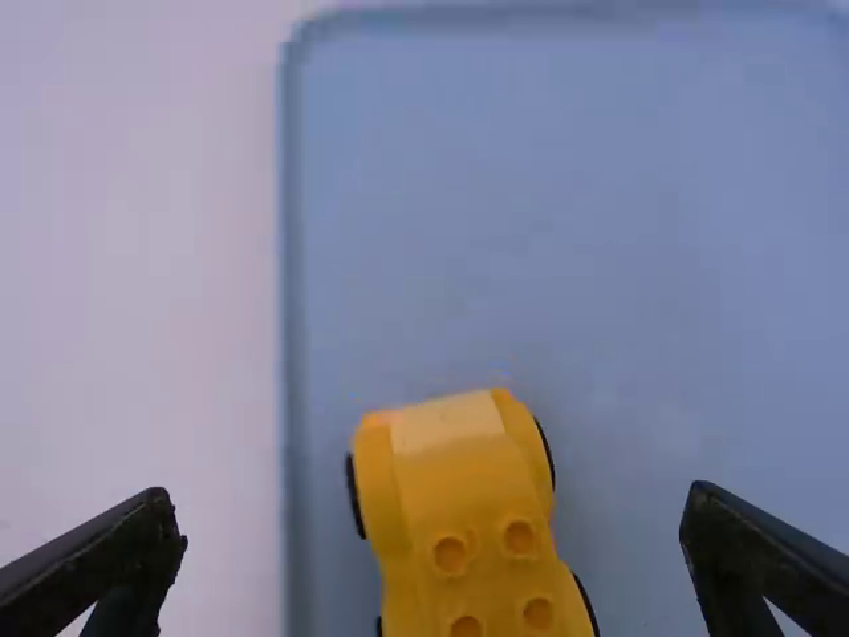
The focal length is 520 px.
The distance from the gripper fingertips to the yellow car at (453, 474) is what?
Something like 29 millimetres.

